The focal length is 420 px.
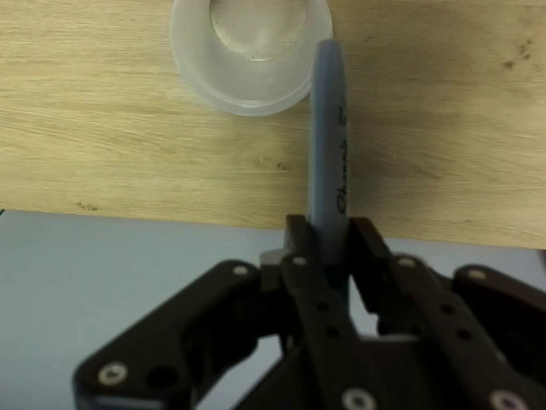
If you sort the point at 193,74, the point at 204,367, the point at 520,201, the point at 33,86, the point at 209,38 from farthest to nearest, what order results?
the point at 520,201 > the point at 33,86 > the point at 209,38 > the point at 193,74 > the point at 204,367

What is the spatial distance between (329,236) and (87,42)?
337 millimetres

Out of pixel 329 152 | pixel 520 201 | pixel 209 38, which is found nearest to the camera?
pixel 329 152

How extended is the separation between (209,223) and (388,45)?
278mm

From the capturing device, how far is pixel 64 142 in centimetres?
44.3

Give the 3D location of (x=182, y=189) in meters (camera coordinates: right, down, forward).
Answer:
(-0.105, -0.018, 0.478)

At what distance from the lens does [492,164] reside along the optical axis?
0.44 meters

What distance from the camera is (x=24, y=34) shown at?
0.38 m

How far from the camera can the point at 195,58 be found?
332 millimetres

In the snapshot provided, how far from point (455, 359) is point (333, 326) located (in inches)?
0.94

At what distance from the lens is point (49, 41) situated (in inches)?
14.95

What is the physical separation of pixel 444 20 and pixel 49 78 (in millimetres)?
367

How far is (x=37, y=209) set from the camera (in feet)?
1.64

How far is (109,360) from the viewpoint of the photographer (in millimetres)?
84

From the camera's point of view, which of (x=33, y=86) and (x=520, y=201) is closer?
(x=33, y=86)

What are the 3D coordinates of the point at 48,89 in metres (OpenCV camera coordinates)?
(-0.227, -0.117, 0.408)

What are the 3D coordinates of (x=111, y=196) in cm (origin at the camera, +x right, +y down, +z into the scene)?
(-19.2, -1.0, 48.6)

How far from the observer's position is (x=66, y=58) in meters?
0.39

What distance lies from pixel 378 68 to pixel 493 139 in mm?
138

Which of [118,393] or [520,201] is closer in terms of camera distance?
[118,393]

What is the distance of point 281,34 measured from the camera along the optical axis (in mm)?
370

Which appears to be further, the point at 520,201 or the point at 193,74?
the point at 520,201

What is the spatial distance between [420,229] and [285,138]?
19.1 centimetres
